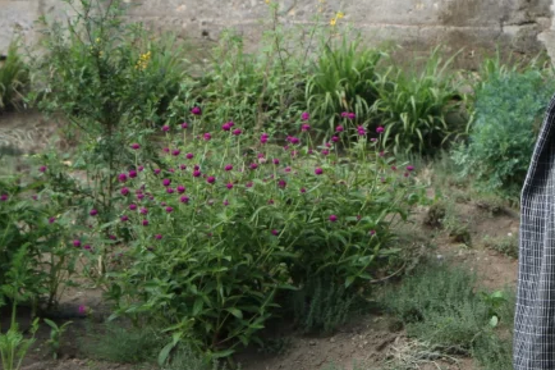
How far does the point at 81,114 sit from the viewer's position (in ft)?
15.3

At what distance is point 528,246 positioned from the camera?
2917mm

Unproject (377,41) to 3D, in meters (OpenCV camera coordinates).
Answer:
(0.60, -0.86, 7.01)

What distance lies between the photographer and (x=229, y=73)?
636 centimetres

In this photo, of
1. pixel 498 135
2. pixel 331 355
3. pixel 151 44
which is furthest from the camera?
pixel 151 44

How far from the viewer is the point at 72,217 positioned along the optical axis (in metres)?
4.76

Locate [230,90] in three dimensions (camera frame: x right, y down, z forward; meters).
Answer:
(-0.24, -0.50, 6.20)

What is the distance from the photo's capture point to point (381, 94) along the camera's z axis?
621 centimetres

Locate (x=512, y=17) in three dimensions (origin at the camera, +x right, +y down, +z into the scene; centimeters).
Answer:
(137, -98, 676)

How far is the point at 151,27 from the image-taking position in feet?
24.4

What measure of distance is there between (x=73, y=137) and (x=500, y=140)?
218 centimetres

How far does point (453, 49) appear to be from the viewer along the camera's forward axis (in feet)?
22.7

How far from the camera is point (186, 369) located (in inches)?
152

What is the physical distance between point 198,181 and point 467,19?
3139 mm

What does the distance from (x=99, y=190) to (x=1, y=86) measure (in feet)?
9.59

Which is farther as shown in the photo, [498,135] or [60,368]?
[498,135]

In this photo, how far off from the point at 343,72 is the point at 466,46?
0.96 m

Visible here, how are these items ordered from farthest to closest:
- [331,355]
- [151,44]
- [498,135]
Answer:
[151,44] → [498,135] → [331,355]

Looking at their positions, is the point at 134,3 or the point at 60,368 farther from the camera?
the point at 134,3

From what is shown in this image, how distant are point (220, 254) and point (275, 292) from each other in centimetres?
34

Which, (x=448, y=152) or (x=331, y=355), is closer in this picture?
(x=331, y=355)

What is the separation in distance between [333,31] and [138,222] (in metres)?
2.92

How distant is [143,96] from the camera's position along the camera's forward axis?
4.77 m
